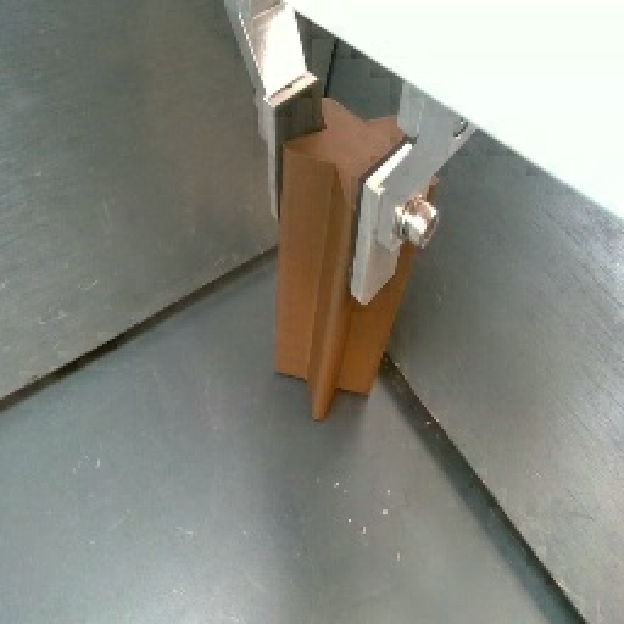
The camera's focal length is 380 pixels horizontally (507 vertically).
How far is the peg at pixel (330, 264) from me, looking through this camera in cm?
=> 15.0 centimeters
How far is the point at (242, 96) from me, looking through this camera in cm?
=> 22.3 centimeters
How far is the point at (437, 201) from me, looking through this camera in cm?
=> 20.2 centimeters
How far is the point at (266, 439) from me, looking through this camera in cm?
=> 19.1 centimeters
How far is the point at (271, 530) from me, looking through this camera in cm?
=> 17.1 centimeters
How far is the point at (191, 210) from me, looking through this camera in cm?
=> 21.5 centimeters
